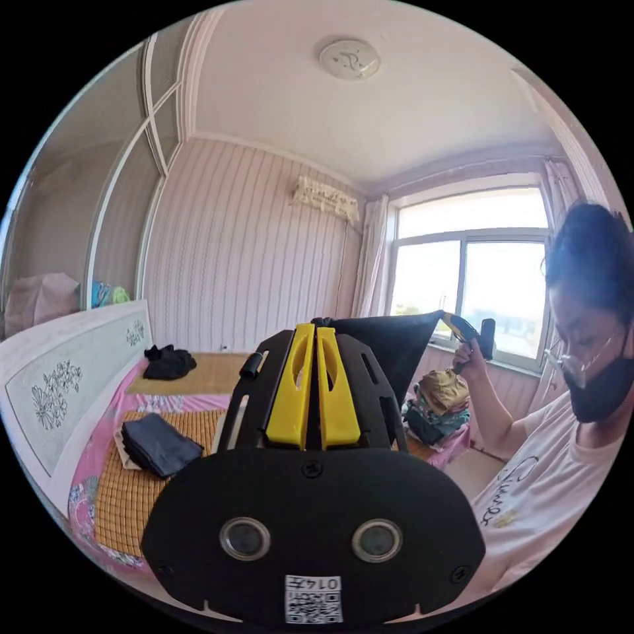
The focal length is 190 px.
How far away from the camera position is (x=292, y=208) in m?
2.331

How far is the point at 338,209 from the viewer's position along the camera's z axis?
250.0cm

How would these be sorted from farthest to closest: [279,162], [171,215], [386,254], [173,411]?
[386,254], [279,162], [171,215], [173,411]

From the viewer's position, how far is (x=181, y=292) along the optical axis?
1.904 m

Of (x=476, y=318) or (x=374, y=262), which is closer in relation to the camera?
(x=476, y=318)

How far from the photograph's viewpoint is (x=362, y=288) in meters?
2.954

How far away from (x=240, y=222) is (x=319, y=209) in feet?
3.931

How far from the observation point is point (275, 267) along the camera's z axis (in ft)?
7.973

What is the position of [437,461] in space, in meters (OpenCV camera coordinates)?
(0.756, 0.873, 0.841)

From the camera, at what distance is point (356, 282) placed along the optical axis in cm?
305.9

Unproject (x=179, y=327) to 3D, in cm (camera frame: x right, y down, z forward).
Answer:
(-175.8, 5.0, 195.5)

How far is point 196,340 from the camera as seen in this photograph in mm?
2093

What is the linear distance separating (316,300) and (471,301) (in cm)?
213.9

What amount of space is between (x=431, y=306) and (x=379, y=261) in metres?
1.079

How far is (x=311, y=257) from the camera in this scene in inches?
104.47

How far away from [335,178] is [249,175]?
4.578 ft

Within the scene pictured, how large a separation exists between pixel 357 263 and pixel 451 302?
65.87 inches

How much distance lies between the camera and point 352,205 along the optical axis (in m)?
2.565

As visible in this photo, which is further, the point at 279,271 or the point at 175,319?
the point at 279,271

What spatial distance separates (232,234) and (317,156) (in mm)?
1711

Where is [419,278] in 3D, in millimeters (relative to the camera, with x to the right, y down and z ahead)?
(1468, -667, 2449)

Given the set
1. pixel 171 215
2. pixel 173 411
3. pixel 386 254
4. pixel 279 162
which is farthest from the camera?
pixel 386 254

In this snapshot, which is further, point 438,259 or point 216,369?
point 438,259
